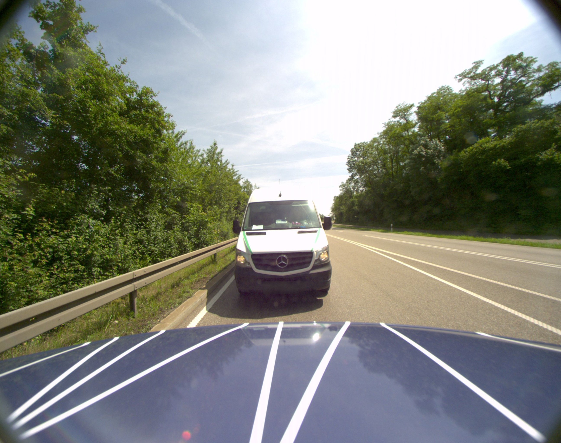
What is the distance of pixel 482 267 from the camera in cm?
645

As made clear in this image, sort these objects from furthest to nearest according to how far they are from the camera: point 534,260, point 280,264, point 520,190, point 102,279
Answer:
point 520,190
point 534,260
point 102,279
point 280,264

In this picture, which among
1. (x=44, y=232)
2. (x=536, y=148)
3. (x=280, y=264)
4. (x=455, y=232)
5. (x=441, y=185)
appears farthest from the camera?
(x=441, y=185)

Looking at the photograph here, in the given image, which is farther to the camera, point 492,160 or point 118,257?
point 492,160

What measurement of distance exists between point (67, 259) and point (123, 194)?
9.84ft

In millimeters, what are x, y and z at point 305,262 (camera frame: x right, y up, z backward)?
(399, -665, -3365)

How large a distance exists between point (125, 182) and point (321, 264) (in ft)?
23.6

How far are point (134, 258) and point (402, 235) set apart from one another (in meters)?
20.7

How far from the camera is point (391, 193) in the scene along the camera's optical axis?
112 feet

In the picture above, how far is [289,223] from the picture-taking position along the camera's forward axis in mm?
5687

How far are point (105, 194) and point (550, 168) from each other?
88.1 feet

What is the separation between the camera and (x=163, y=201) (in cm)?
1045

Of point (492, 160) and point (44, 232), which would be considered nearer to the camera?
point (44, 232)

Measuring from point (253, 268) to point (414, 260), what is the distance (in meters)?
7.17

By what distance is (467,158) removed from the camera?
18854 mm

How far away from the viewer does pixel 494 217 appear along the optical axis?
61.8 ft

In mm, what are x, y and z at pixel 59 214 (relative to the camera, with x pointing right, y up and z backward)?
(-4981, 201, -4411)

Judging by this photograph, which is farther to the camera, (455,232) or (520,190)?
(455,232)

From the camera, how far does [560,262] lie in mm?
6848

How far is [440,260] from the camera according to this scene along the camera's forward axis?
765 centimetres

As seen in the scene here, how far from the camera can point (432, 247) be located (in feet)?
35.9

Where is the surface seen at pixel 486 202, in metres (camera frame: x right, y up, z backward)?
(20.05, 2.04, -19.26)

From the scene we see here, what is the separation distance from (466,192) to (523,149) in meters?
7.95
